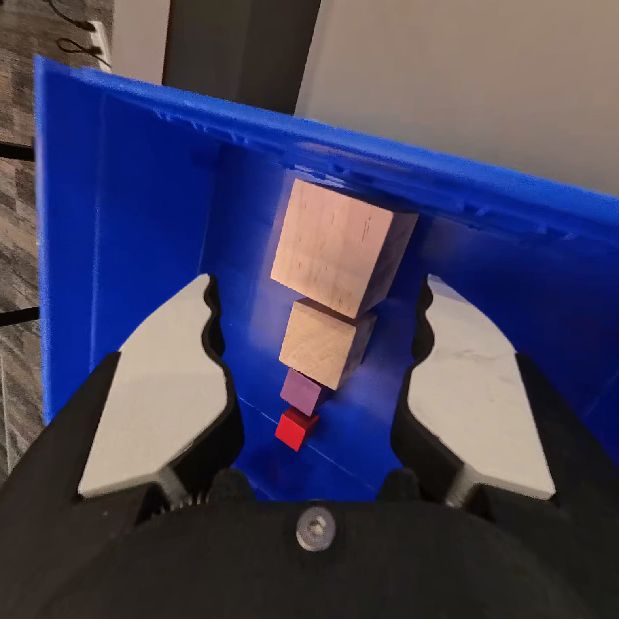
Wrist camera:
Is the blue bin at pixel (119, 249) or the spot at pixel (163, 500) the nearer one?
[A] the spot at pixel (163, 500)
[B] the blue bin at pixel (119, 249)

A

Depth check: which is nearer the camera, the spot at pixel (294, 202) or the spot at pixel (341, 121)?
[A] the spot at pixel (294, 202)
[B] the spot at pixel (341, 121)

A

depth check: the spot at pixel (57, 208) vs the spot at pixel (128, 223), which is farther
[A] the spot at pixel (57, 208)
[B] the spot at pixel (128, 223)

B

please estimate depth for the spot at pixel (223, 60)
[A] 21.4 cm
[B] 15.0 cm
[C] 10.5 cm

A

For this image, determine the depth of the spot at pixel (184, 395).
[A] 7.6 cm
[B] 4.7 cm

A

